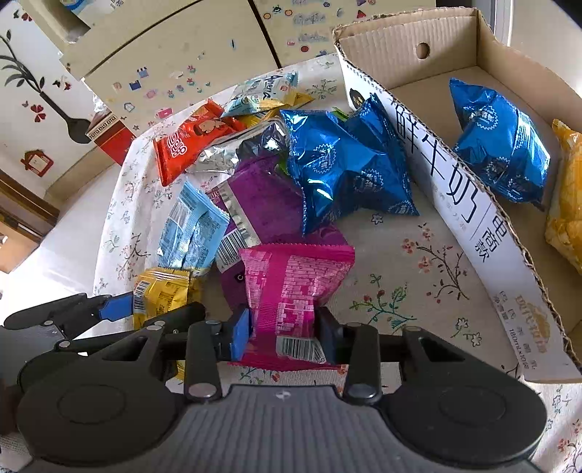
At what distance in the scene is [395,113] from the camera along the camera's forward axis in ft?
0.497

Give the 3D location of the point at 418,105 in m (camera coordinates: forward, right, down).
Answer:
(0.204, 0.127, -0.134)

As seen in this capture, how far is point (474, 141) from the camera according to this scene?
11.7cm

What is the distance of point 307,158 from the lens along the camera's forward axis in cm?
16.2

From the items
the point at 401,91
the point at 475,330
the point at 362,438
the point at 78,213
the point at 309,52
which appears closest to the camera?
the point at 362,438

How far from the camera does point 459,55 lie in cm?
19.1

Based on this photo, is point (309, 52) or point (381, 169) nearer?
point (381, 169)

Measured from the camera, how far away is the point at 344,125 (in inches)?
6.63

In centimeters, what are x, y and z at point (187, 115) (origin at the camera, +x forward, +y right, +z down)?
(35.2, -14.2, -19.8)

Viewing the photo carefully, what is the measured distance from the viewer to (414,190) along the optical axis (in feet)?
0.597

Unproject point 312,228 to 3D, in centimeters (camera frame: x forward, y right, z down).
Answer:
(16.7, 1.9, -1.2)

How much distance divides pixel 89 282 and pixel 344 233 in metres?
0.852

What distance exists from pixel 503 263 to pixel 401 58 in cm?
20.5

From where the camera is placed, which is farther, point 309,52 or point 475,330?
point 309,52

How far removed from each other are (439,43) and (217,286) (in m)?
0.316

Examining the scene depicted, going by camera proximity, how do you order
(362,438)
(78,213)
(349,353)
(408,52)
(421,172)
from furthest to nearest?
(78,213) → (408,52) → (421,172) → (349,353) → (362,438)

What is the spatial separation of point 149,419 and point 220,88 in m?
0.410

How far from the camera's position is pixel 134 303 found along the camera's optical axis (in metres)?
0.185

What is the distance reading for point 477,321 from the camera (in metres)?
0.133

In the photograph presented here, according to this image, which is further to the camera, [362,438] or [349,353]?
[349,353]

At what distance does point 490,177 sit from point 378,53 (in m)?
0.148

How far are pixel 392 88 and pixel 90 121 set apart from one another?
1034 mm

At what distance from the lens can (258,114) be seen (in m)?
0.262
